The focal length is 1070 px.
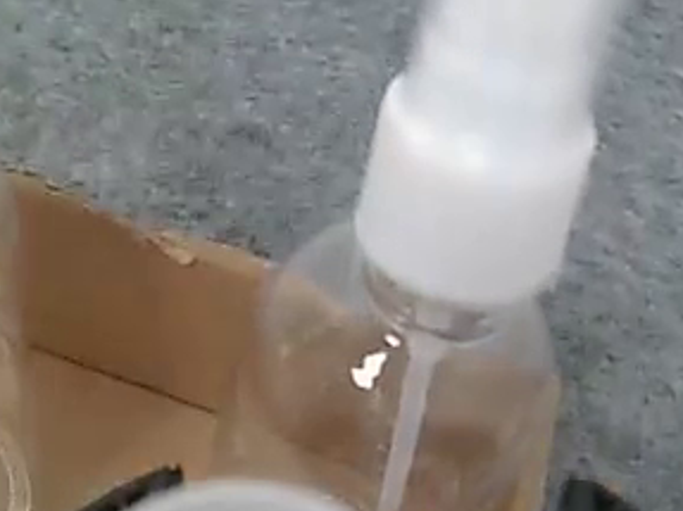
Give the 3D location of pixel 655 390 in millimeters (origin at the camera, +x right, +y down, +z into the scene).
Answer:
(79, 34, 274)

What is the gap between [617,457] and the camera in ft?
0.857

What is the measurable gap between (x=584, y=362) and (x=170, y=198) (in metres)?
0.116

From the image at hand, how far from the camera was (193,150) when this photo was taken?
292 mm

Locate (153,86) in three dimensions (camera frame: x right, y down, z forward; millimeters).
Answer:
(-53, -48, 303)

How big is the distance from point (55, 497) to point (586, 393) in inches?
5.17

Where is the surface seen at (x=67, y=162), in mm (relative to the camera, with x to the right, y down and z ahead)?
(-73, -25, 286)

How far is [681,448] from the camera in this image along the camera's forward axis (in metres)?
0.264

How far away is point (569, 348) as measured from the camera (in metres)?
0.279

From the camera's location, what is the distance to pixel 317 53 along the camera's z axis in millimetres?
321

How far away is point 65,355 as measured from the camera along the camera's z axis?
9.69 inches

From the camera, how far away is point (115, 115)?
0.296m

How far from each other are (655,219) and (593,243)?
2.1 cm

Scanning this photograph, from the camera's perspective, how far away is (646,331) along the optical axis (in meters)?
0.284

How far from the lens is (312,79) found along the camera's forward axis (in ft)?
1.035
